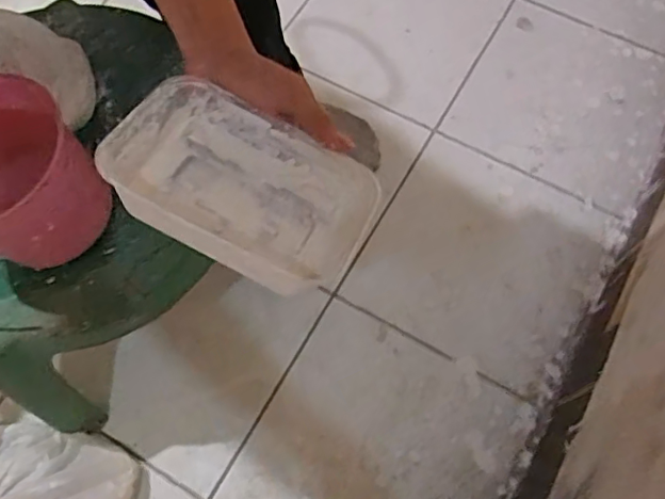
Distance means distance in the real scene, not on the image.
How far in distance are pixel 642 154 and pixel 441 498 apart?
0.56 m

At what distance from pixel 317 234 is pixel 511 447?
45.8cm

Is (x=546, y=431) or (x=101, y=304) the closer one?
(x=101, y=304)

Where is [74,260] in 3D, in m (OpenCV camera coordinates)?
(-0.242, 0.010, 0.557)

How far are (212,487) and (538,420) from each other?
41.1 cm

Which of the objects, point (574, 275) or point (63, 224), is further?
point (574, 275)

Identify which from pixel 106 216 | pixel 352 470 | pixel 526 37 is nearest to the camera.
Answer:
pixel 106 216

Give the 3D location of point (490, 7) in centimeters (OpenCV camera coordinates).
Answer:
(26.6, -40.5, 99.8)

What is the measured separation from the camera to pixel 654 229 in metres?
0.69

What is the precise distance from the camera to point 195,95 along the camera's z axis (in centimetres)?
43.6

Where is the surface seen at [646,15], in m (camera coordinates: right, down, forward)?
(0.515, -0.384, 0.976)

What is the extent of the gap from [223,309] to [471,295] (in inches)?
13.19

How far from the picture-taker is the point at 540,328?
0.79 meters

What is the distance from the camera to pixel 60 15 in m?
0.68

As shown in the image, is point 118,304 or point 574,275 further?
point 574,275

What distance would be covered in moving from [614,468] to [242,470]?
445mm

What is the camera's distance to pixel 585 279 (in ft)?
2.65

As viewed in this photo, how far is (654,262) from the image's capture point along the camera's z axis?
0.64 meters

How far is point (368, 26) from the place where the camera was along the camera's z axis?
39.56 inches

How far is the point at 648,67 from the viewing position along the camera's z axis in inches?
36.44

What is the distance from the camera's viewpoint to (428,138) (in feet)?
2.96

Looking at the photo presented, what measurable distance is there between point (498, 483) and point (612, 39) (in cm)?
70.3

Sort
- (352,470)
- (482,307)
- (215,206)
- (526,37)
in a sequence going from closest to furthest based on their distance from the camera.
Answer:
(215,206)
(352,470)
(482,307)
(526,37)
